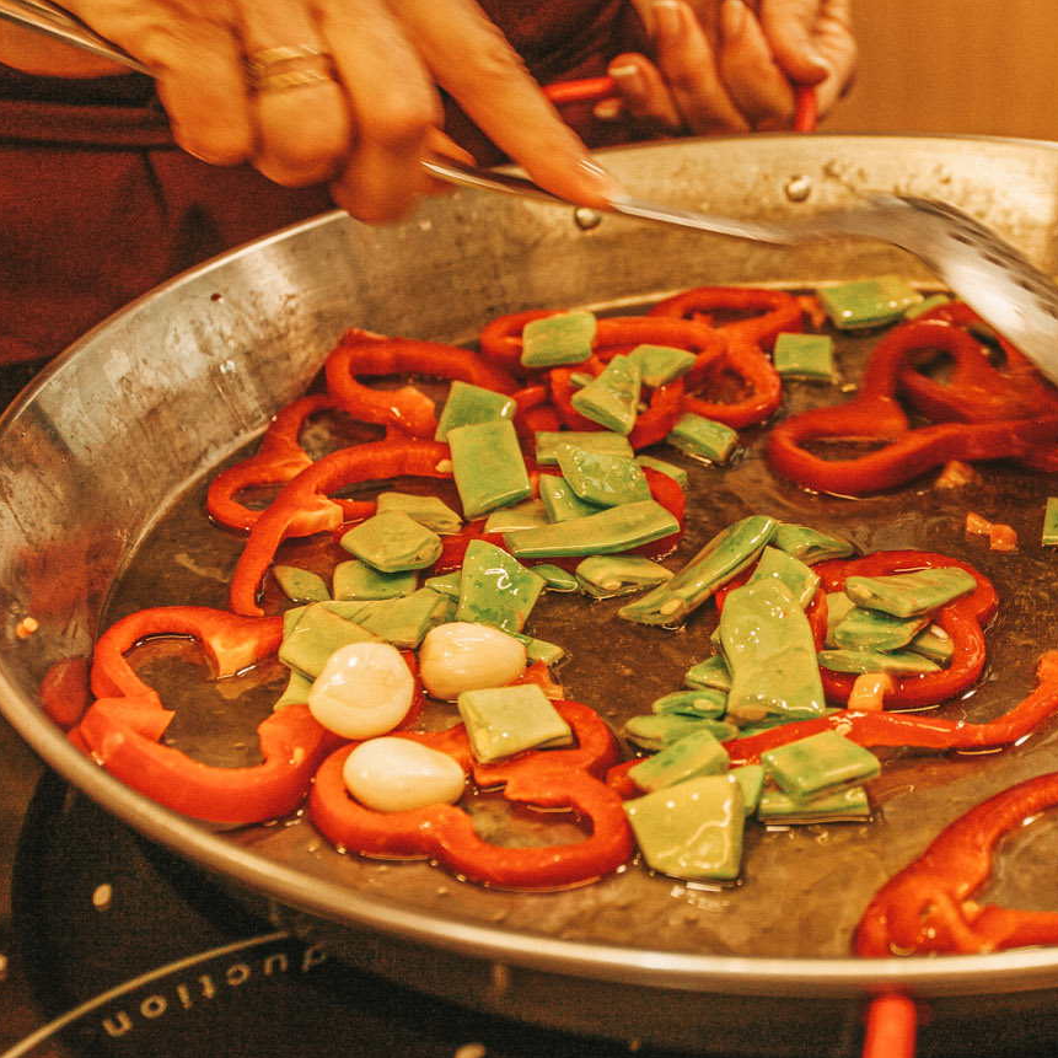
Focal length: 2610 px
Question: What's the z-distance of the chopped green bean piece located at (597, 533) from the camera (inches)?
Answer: 25.7 in

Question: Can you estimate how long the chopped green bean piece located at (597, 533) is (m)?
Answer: 0.042 m

